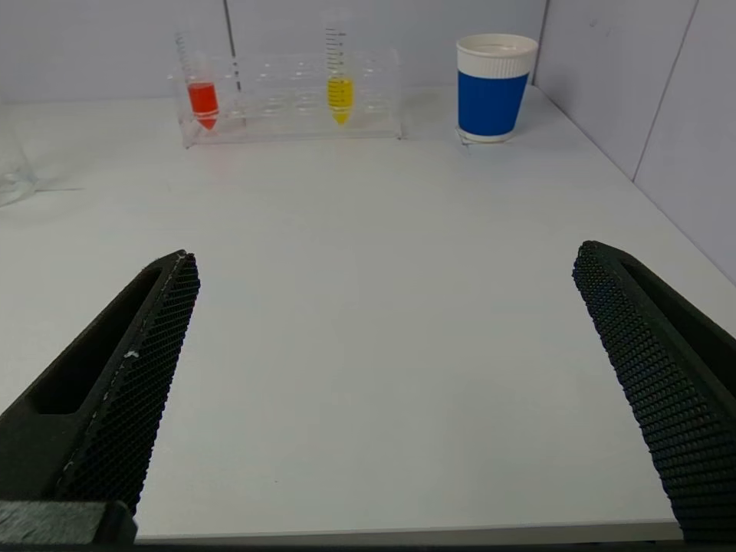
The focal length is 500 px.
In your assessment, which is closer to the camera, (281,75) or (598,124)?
(598,124)

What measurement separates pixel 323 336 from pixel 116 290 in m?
0.154

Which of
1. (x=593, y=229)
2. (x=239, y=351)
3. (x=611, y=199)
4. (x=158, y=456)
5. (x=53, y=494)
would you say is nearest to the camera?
(x=53, y=494)

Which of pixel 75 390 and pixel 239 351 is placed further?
pixel 239 351

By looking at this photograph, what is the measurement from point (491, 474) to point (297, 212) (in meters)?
0.266

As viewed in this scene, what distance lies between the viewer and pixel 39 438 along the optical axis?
0.069 metres

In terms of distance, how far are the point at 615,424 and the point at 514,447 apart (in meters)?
0.054

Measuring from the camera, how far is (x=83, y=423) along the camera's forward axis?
0.072m

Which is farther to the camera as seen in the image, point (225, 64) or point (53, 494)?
point (225, 64)

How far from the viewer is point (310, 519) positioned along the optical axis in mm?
213

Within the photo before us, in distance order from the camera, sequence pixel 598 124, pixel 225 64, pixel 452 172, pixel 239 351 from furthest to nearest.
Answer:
pixel 225 64 > pixel 598 124 > pixel 452 172 > pixel 239 351

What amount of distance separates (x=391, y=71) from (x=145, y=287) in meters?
0.528

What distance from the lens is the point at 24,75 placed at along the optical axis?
647 millimetres

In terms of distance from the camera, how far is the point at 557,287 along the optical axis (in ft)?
1.111

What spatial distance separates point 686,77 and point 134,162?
0.498 m

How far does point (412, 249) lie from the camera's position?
37.5 centimetres

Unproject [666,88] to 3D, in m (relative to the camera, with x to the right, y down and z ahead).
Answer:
(0.240, -0.151, 0.410)

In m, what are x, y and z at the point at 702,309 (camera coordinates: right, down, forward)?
(0.211, 0.021, 0.322)

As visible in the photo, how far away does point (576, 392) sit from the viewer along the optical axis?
0.877 ft

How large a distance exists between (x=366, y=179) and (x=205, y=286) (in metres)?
0.191

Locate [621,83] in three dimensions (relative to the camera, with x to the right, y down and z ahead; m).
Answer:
(0.236, -0.180, 0.476)

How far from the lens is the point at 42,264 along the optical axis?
1.199ft

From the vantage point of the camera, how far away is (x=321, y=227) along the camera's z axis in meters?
0.402
